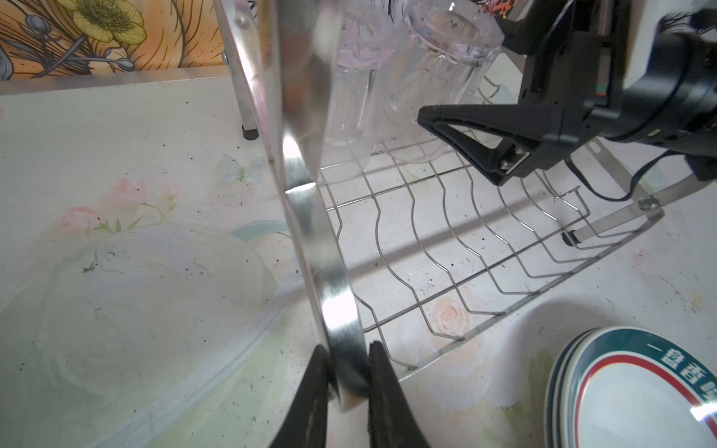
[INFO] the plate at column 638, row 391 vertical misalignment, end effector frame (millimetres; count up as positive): -139
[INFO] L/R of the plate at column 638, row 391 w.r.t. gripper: right
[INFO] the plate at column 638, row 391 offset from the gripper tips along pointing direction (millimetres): 68
